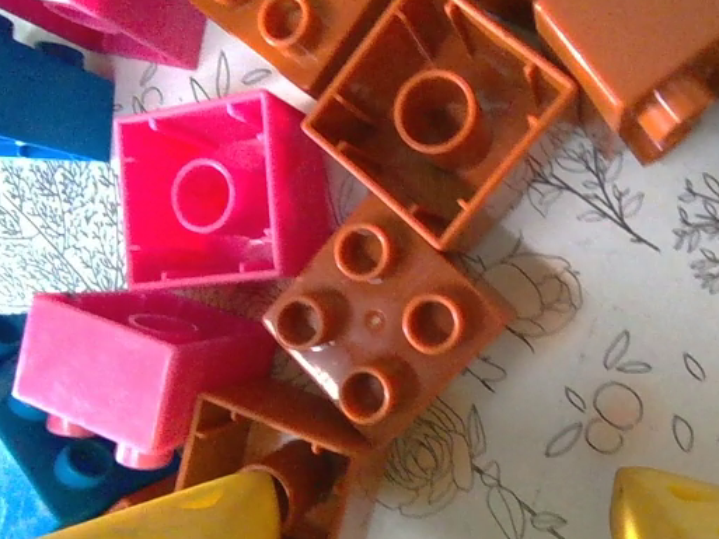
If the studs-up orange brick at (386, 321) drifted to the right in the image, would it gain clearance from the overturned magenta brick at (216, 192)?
yes
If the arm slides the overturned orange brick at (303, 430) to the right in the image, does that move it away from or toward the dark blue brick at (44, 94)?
away from
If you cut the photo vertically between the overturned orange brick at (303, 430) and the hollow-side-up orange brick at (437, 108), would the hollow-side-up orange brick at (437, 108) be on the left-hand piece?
no
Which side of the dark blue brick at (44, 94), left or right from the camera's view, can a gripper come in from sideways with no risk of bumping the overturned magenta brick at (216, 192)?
left
